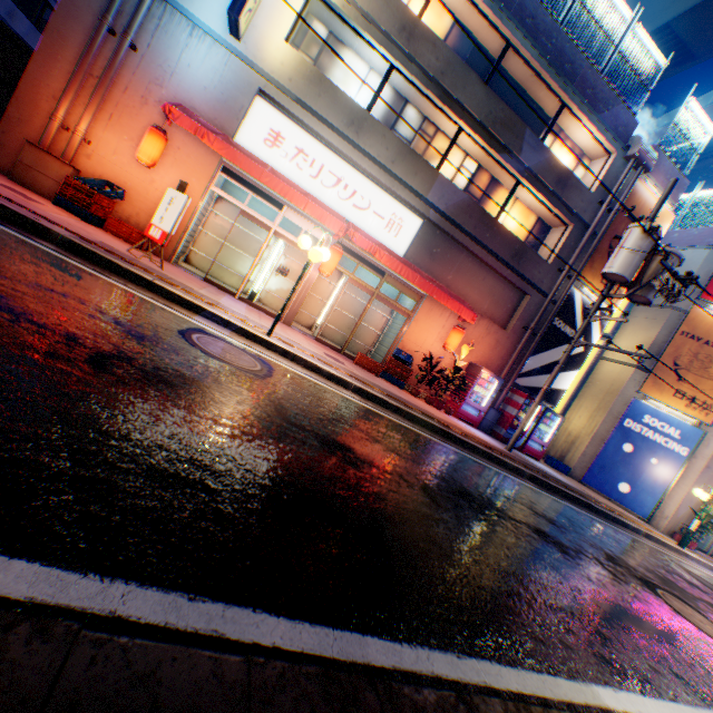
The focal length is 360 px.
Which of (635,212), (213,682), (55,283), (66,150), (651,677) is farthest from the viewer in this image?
(635,212)

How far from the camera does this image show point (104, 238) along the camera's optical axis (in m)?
7.61

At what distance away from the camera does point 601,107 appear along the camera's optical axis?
1262 cm

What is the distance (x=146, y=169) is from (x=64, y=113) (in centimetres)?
189

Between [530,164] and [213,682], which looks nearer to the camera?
[213,682]

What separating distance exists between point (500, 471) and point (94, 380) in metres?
8.24

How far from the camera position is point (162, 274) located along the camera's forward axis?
7.27m

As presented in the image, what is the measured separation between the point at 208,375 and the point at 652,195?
17.7 metres

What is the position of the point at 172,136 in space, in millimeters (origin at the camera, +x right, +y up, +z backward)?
(-4873, 5815, -9422)

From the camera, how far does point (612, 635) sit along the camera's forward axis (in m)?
3.12

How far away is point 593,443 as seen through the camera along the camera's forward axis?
52.6 feet

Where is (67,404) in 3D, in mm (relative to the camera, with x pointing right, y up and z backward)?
(-1673, -280, -2062)

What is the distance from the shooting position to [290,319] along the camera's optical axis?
1145 cm

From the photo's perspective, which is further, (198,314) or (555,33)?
(555,33)

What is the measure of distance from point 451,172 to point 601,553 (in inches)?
472

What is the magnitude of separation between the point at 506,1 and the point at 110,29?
11173mm

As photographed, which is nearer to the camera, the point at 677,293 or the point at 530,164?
the point at 677,293

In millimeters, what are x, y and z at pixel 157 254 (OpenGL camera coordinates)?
(-5548, 2844, -9945)

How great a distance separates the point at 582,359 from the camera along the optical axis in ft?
48.3

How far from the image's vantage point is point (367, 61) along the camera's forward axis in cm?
1111

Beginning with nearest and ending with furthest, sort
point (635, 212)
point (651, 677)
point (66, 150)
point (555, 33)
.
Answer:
point (651, 677)
point (66, 150)
point (555, 33)
point (635, 212)

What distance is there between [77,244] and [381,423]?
5713mm

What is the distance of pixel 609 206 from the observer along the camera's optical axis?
13633 millimetres
